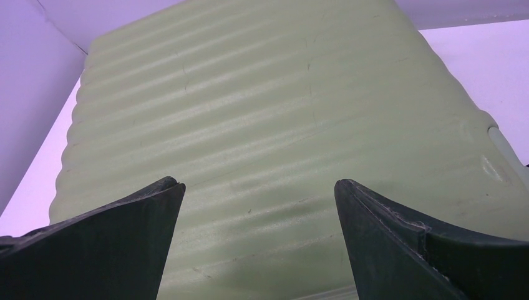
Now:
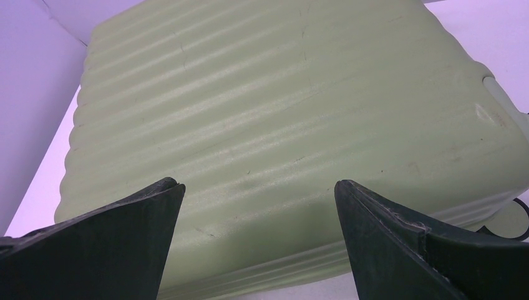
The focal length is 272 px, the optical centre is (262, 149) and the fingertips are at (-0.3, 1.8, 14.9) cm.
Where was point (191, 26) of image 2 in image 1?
[194, 48]
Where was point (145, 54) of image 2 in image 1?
[146, 73]
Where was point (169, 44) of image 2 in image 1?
[171, 64]
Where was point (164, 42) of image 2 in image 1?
[165, 62]
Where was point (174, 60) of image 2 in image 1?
[175, 83]
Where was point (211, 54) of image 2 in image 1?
[214, 79]
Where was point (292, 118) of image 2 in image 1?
[296, 155]
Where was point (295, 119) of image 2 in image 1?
[299, 156]
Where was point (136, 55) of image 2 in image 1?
[136, 73]
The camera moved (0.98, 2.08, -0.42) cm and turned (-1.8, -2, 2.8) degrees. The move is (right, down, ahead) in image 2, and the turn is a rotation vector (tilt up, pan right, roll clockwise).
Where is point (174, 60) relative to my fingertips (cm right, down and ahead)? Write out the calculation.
In image 1: (175, 83)
Lens distortion: small
With the camera's turn undone = (175, 83) rotated by (1.8, 2, -2.8) degrees = (181, 79)
Shift in y = 79 - 60 = 19 px
Pixels from centre = 79 - 149 = -70 px
Depth = (focal length · move down - pixels from centre · move ahead) / shift = (272 · 2.08 - (-70) · (-0.42)) / 19 = (565.76 - 29.4) / 19 = 536.36 / 19 = 28.2 cm
Right of the camera = (x - centre x) · depth / focal length = (174 - 262) · 28.2 / 272 = -9.1 cm
Down from the camera = (y - centre y) · depth / focal length = (60 - 149) · 28.2 / 272 = -9.2 cm
From the fingertips = (right, down, depth) - fingertips = (-9.1, -9.2, 28.2) - (-0.3, 1.8, 14.9) = (-8.8, -11.0, 13.3) cm
Would the fingertips close on that exact spot? no
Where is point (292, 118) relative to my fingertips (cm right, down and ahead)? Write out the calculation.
In image 1: (296, 155)
Lens distortion: small
With the camera's turn undone = (296, 155) rotated by (1.8, 2, -2.8) degrees = (306, 145)
Shift in y = 145 - 118 = 27 px
Pixels from centre = 145 - 149 = -4 px
Depth = (focal length · move down - pixels from centre · move ahead) / shift = (272 · 2.08 - (-4) · (-0.42)) / 27 = (565.76 - 1.68) / 27 = 564.08 / 27 = 20.9 cm
Right of the camera = (x - centre x) · depth / focal length = (292 - 262) · 20.9 / 272 = 2.3 cm
Down from the camera = (y - centre y) · depth / focal length = (118 - 149) · 20.9 / 272 = -2.4 cm
From the fingertips = (right, down, depth) - fingertips = (2.3, -2.4, 20.9) - (-0.3, 1.8, 14.9) = (2.6, -4.2, 6.0) cm
Would the fingertips close on that exact spot? no
